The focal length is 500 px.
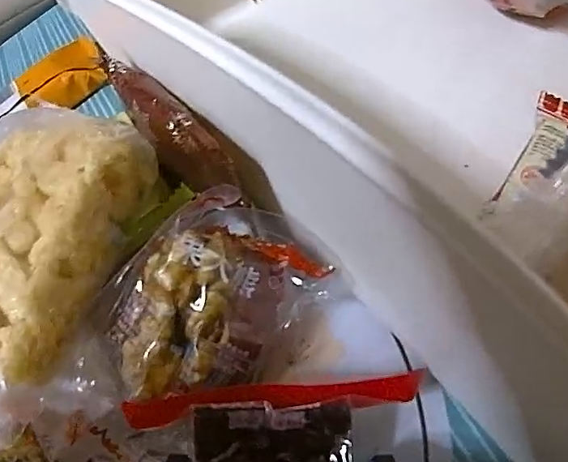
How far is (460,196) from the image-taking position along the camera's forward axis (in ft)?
0.528

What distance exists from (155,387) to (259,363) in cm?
3.0

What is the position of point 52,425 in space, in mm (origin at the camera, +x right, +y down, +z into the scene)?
(-70, 55, 128)

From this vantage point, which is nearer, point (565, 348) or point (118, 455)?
point (565, 348)

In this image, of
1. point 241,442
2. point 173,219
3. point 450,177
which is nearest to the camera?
point 241,442

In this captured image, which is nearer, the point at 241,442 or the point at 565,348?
the point at 565,348

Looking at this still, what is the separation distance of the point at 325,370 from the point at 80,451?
0.081 m

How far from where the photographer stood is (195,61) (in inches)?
3.86

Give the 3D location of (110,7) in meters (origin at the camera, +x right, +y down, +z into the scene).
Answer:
(-0.046, -0.063, 0.121)

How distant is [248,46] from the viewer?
0.223 meters

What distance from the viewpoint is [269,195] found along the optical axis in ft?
0.455

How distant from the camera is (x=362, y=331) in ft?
0.478

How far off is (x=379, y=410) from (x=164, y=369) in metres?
0.062

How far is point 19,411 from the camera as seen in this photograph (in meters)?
0.120

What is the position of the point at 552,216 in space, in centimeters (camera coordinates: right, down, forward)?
(5.0, -0.5, 8.4)

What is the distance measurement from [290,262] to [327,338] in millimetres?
28

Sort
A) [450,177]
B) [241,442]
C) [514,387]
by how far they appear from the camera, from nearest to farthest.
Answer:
[514,387]
[241,442]
[450,177]

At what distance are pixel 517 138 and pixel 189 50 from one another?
12.8cm

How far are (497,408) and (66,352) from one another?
0.370ft

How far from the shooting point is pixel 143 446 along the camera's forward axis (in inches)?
5.12

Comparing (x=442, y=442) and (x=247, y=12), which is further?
(x=247, y=12)

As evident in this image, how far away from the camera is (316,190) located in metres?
0.100

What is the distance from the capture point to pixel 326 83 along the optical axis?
0.200 metres
